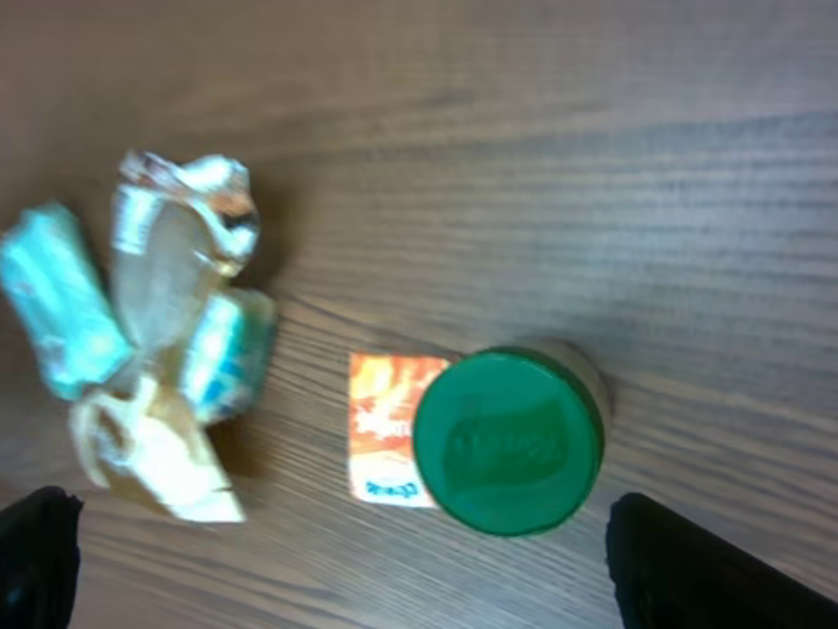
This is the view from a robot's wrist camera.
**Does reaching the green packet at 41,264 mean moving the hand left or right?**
left

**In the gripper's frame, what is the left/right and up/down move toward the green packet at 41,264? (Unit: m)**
left 0.222 / down 0.062

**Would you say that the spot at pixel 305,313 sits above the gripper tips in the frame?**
yes

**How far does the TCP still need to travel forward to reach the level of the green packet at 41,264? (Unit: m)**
0.297

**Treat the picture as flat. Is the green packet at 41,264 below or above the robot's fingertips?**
above

